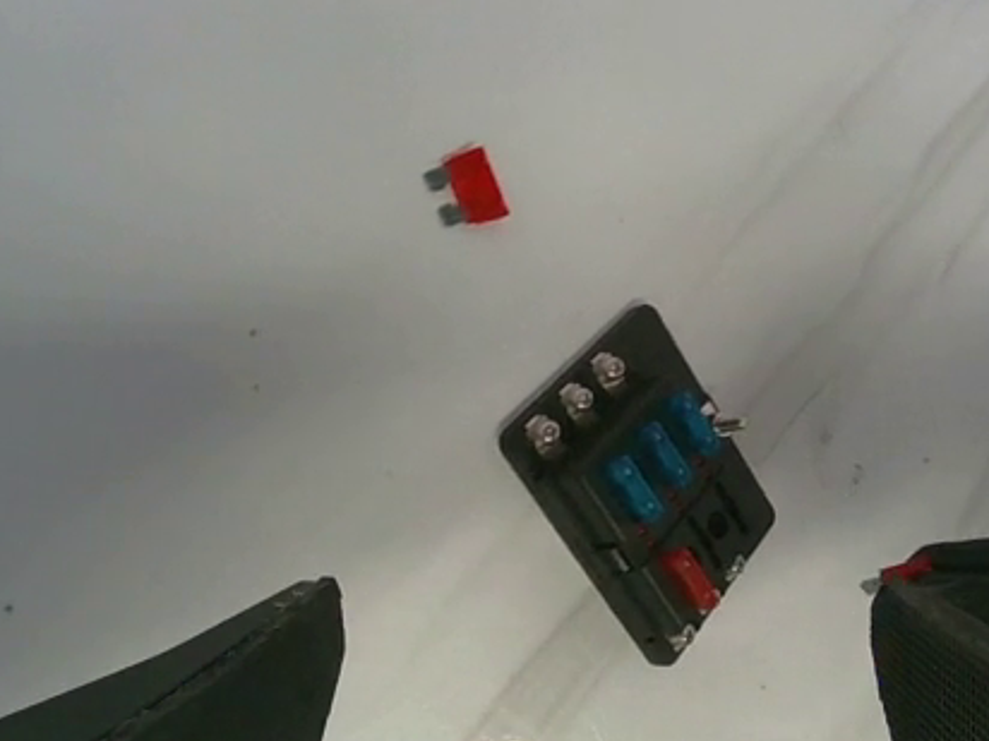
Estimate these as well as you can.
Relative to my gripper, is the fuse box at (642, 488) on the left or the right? right
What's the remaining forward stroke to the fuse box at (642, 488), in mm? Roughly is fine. 70
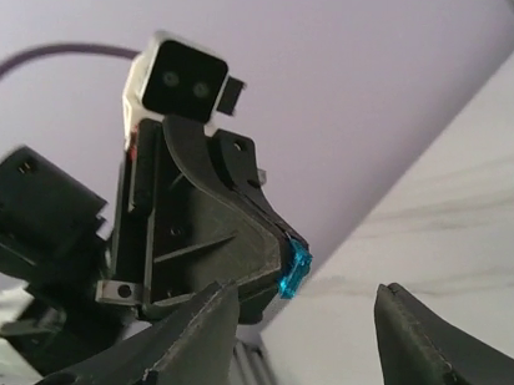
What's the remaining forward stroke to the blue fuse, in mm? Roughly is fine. 16
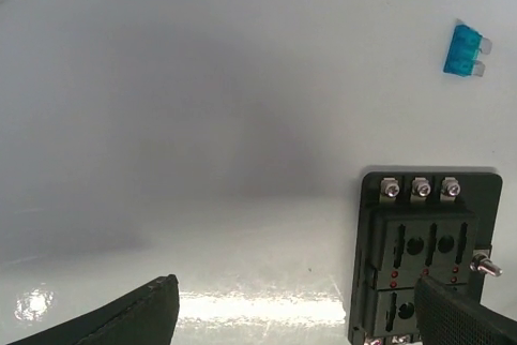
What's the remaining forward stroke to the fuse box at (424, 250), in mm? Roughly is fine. 25
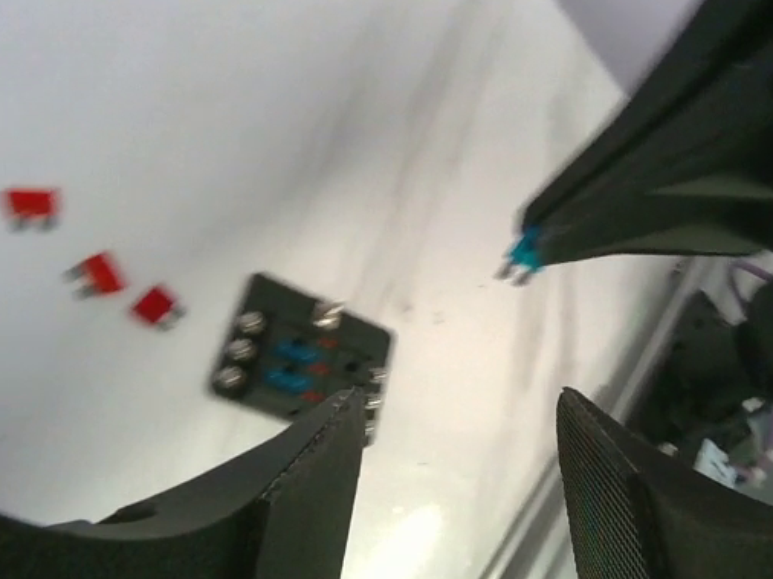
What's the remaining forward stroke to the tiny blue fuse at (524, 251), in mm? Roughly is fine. 58
